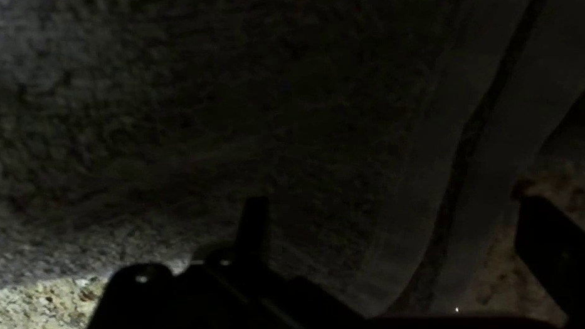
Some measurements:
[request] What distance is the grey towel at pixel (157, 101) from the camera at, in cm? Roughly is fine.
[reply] 12
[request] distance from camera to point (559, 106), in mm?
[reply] 137
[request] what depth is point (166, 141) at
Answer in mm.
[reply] 126
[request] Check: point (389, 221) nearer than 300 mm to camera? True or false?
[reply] True
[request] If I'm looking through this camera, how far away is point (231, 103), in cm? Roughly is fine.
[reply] 12
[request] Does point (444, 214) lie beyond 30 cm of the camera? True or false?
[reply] False
